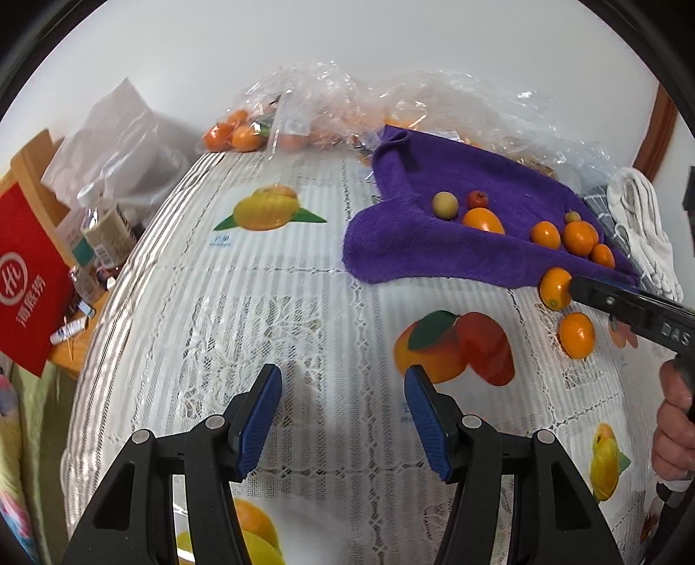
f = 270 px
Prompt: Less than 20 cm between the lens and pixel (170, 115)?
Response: No.

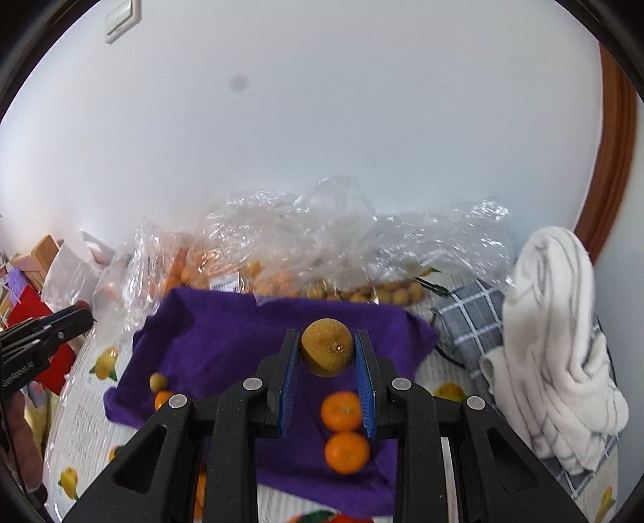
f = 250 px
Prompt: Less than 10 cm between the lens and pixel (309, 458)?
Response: No.

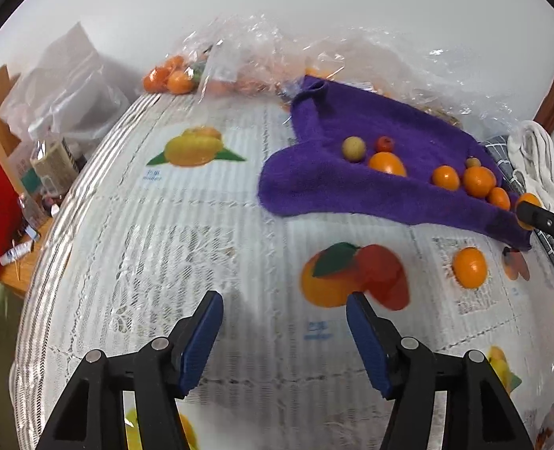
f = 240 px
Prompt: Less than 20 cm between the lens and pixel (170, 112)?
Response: No.

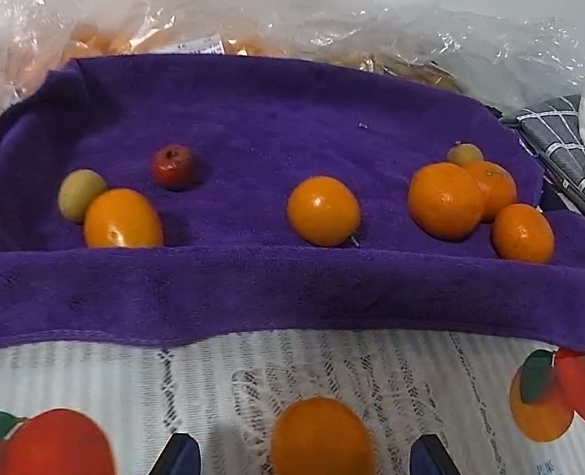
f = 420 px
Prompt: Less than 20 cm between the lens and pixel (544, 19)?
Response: No.

